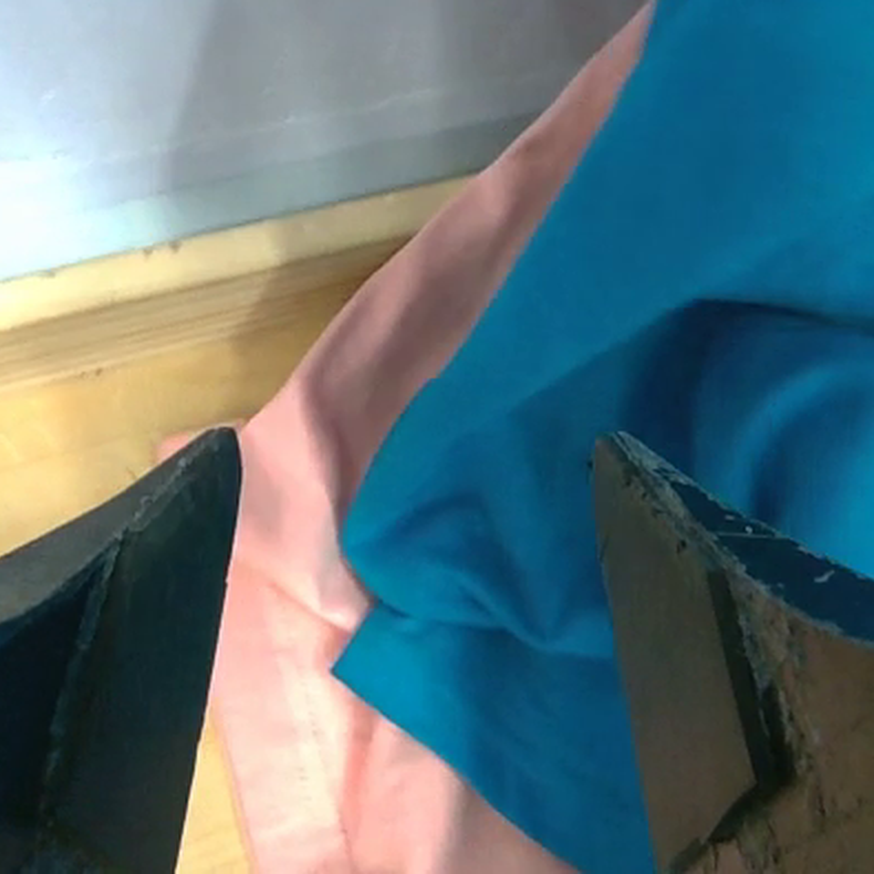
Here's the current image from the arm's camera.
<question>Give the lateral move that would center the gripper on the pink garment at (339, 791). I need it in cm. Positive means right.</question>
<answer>-2.0</answer>
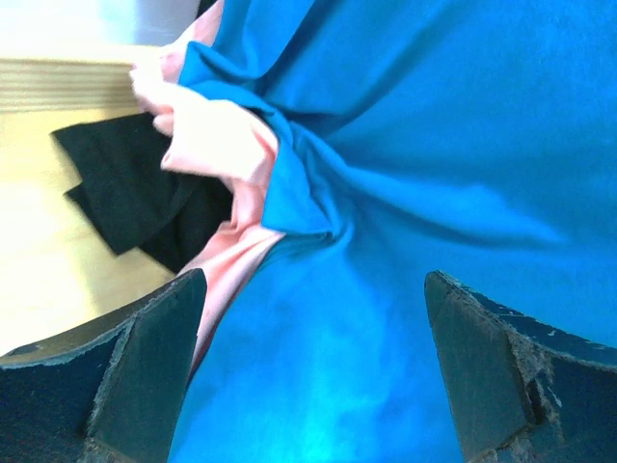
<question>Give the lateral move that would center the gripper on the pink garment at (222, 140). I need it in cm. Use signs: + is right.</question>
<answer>-4.5</answer>
